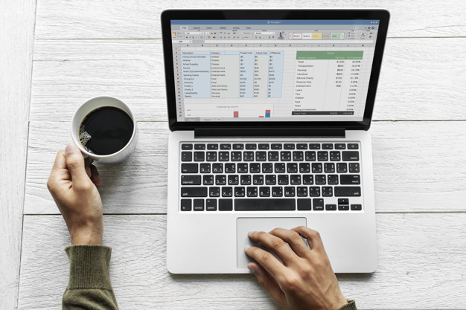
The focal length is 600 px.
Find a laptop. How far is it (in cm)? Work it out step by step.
Position in the image: (271, 132)
Endpoints: (249, 270), (286, 10)
Size in pixels = sqrt((286 - 249)**2 + (270 - 10)**2) = 263 px
Actual size ~ 39.3 cm
Distance = focal length * actual size / size in pixels = 600 * 39.3 / 263 = 89.7 cm
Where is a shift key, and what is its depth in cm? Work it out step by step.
Position in the image: (347, 191)
Endpoints: (333, 191), (360, 191)
Size in pixels = 360 - 333 = 27 px
Actual size ~ 4.0 cm
Distance = focal length * actual size / size in pixels = 600 * 4.0 / 27 = 88.9 cm
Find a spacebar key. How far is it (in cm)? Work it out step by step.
Position in the image: (265, 204)
Endpoints: (234, 205), (295, 204)
Size in pixels = sqrt((295 - 234)**2 + (205 - 204)**2) = 61 px
Actual size ~ 9.1 cm
Distance = focal length * actual size / size in pixels = 600 * 9.1 / 61 = 89.5 cm
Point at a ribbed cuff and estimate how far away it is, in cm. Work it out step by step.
Position in the image: (88, 267)
Endpoints: (78, 244), (100, 288)
Size in pixels = sqrt((100 - 78)**2 + (288 - 244)**2) = 49 px
Actual size ~ 7.1 cm
Distance = focal length * actual size / size in pixels = 600 * 7.1 / 49 = 86.9 cm
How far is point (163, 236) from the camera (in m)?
0.92
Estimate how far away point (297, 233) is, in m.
0.88
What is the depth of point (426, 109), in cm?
96.2
